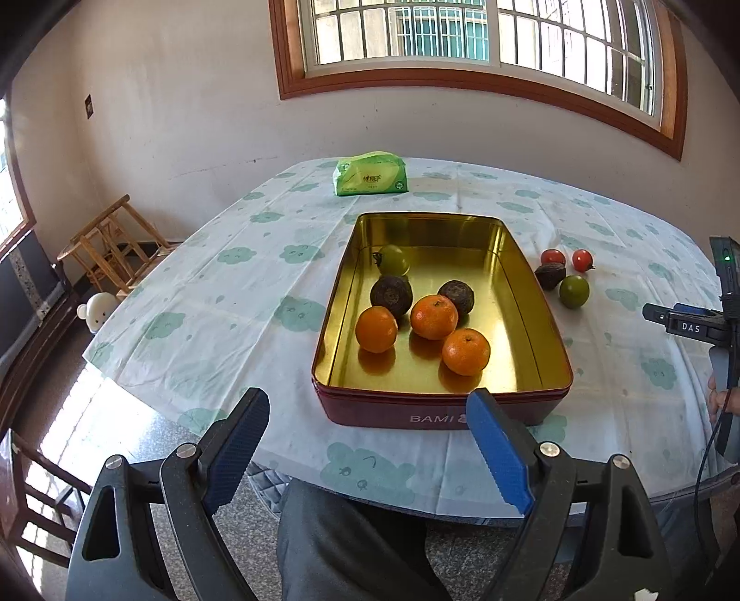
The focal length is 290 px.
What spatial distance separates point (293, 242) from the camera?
38.8 cm

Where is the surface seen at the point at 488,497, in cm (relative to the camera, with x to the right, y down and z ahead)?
(8.0, 12.1, 14.8)

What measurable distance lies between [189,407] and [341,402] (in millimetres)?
151

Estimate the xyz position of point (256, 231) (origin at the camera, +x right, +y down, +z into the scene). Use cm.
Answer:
(-18.2, -13.6, 42.9)

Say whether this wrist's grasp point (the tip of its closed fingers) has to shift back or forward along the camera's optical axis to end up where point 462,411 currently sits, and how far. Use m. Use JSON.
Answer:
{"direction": "forward", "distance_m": 0.032}

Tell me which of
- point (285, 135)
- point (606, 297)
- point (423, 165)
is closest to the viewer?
point (606, 297)

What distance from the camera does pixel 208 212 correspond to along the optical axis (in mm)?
1310

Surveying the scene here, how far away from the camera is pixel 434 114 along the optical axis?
74.4 centimetres

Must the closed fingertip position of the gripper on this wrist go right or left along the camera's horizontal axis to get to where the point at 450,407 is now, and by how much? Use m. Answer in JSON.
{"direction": "right", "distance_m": 0.050}

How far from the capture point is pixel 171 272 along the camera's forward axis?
37.1 centimetres

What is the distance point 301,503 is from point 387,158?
53.4cm

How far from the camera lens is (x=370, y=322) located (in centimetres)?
22.7

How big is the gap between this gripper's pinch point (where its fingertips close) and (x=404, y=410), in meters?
0.05

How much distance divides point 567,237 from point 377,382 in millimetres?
393

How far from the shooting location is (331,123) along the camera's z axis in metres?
0.86

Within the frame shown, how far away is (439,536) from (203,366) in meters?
0.73

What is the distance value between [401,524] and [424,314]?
192mm

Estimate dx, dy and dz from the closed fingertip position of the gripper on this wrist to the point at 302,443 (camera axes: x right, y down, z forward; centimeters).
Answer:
(-4.7, 5.8, 5.8)

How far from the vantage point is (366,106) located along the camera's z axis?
0.79 m

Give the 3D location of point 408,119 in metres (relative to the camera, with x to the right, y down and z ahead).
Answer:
(0.133, -0.651, 0.780)

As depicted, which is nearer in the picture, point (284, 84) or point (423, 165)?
point (423, 165)

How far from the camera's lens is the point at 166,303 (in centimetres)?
31.6

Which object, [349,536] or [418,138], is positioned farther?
[418,138]

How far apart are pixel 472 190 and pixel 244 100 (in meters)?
1.02

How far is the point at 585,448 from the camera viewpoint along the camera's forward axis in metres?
0.15

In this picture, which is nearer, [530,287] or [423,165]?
[530,287]

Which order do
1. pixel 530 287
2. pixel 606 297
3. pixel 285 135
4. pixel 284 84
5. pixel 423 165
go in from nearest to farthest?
pixel 530 287 → pixel 606 297 → pixel 423 165 → pixel 284 84 → pixel 285 135
